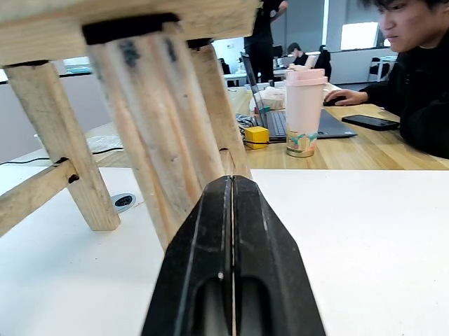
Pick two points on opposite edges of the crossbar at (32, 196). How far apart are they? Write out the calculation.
True size ≈ 2.6 cm
Edge pixels: (22, 182), (40, 206)
Size in the image = √((40 − 22)² + (206 − 182)²) = 30 px
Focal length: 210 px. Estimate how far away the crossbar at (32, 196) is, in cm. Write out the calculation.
Distance = focal length × true size / size in the image = 210 × 2.6 / 30 = 18.2 cm
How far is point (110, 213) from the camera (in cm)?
29.0
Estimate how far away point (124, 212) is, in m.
0.335
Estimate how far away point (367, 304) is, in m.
0.184
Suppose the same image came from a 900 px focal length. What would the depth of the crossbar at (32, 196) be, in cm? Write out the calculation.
Distance = focal length × true size / size in the image = 900 × 2.6 / 30 = 78.0 cm
